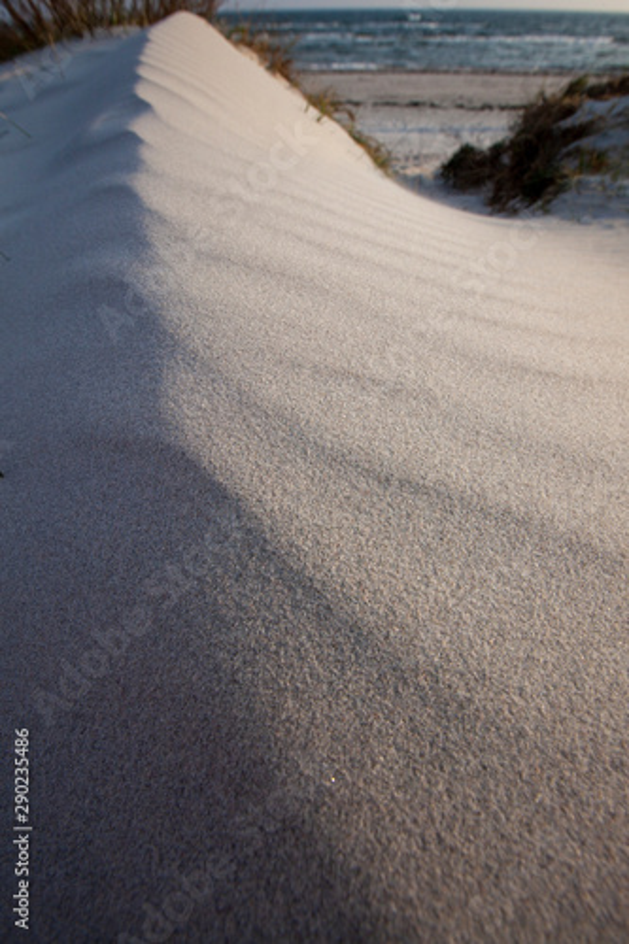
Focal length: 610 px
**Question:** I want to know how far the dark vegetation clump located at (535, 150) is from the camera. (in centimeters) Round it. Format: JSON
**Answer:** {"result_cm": 460}

